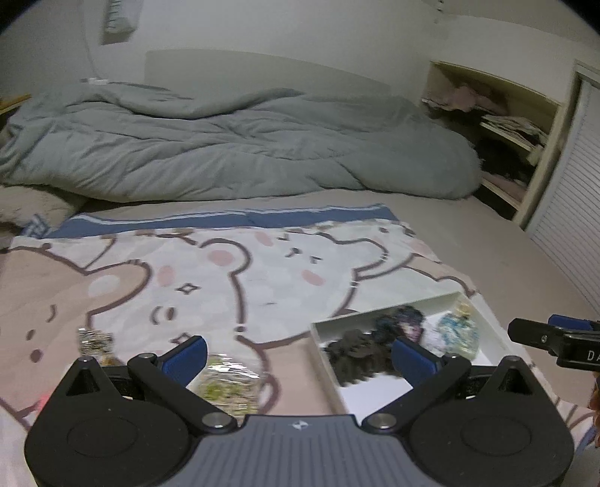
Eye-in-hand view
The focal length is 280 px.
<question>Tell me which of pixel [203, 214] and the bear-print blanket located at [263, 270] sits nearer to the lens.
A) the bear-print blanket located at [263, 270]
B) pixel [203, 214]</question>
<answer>A</answer>
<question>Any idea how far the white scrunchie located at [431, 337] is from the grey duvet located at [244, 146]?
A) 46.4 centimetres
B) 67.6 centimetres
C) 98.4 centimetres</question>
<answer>B</answer>
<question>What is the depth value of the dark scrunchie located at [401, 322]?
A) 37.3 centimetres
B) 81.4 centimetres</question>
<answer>A</answer>
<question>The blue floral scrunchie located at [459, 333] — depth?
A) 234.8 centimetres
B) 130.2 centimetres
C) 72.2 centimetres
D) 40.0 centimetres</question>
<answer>D</answer>
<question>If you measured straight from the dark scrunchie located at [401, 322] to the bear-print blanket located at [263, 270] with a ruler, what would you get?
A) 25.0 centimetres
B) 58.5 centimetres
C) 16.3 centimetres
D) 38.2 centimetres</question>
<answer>A</answer>
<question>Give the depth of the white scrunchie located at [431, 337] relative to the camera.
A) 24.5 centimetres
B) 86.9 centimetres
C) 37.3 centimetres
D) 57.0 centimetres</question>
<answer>C</answer>
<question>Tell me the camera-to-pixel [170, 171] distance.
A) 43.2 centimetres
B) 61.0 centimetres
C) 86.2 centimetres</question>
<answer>B</answer>
